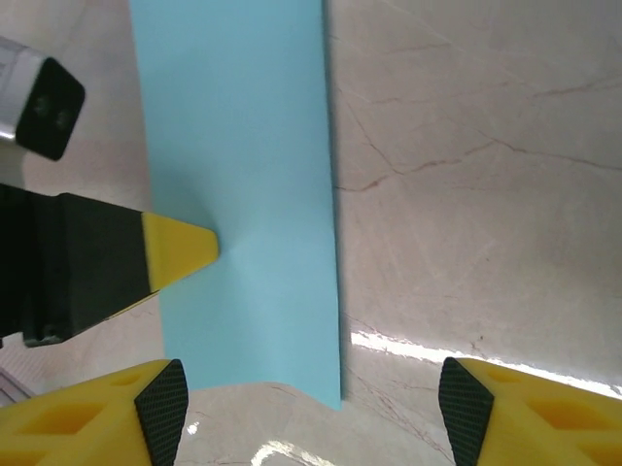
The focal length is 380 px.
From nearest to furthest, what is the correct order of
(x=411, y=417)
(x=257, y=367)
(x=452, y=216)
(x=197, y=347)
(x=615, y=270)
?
(x=615, y=270), (x=452, y=216), (x=411, y=417), (x=257, y=367), (x=197, y=347)

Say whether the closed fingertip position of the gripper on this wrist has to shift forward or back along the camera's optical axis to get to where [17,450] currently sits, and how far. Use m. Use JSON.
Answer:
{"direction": "back", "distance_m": 0.035}

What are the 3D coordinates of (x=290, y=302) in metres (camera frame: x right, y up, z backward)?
(-0.008, -0.032, -0.180)

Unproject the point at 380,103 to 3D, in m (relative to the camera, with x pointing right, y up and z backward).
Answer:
(0.028, 0.049, -0.144)

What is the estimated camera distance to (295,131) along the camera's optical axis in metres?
0.17

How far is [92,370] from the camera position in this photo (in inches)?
13.88

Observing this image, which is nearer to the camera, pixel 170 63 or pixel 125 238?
pixel 125 238

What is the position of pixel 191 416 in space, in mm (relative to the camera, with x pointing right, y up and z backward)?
(-77, -124, -256)

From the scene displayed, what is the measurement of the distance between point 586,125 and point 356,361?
4.73 inches

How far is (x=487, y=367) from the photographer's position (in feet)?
0.27

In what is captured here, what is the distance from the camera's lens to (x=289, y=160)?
0.570 feet

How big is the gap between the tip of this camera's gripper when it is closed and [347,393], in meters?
0.09

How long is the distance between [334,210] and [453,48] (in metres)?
0.07

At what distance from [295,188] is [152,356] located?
188 mm

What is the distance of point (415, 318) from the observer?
0.482 ft

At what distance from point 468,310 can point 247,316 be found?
4.45 inches

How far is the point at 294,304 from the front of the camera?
179 millimetres

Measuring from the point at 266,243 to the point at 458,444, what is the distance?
4.85 inches

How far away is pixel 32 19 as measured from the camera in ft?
1.08

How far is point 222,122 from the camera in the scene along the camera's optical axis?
0.644 ft

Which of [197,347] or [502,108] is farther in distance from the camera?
[197,347]

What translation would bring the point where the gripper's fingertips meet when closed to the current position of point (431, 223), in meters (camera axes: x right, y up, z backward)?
(0.044, 0.039, -0.045)

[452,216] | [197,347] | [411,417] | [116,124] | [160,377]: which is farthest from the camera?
[116,124]

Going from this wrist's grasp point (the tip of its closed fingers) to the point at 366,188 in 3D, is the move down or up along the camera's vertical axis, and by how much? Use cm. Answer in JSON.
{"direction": "up", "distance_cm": 5.3}

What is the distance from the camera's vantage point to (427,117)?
134mm

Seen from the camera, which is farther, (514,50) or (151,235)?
(151,235)

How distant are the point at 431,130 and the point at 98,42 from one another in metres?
0.25
